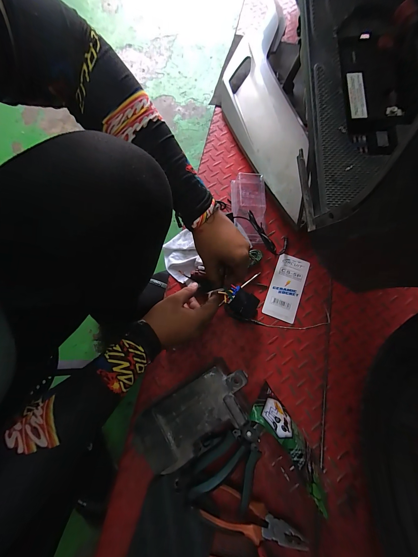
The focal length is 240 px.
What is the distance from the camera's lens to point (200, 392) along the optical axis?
36.2 cm

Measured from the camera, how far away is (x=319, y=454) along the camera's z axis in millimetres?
427

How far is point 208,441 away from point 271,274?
0.344m

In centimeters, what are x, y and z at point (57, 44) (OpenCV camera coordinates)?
(-14.7, -22.7, 22.8)

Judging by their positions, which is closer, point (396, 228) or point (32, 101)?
point (396, 228)

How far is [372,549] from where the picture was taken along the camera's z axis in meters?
0.381

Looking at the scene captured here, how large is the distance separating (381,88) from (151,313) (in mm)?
458

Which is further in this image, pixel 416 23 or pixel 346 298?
pixel 346 298

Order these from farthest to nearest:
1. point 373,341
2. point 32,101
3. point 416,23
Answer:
point 373,341 → point 416,23 → point 32,101

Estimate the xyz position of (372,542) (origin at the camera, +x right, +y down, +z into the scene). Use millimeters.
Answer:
(266, 429, 382)

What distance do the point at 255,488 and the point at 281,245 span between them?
0.474 m

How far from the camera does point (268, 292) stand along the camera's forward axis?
1.686 feet

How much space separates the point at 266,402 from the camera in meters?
0.402

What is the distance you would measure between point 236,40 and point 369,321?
3.087ft

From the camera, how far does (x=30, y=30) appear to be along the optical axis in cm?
21.1

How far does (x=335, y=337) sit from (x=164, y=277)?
1.417 feet

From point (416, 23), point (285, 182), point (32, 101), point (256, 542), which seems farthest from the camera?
point (285, 182)

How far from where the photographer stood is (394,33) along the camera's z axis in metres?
0.309

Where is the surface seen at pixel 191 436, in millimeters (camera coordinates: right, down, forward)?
(-26, 233, 348)

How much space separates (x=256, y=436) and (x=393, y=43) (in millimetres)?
616

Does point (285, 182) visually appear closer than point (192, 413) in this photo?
No

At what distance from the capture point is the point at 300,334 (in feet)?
1.608

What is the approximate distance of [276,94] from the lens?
595mm
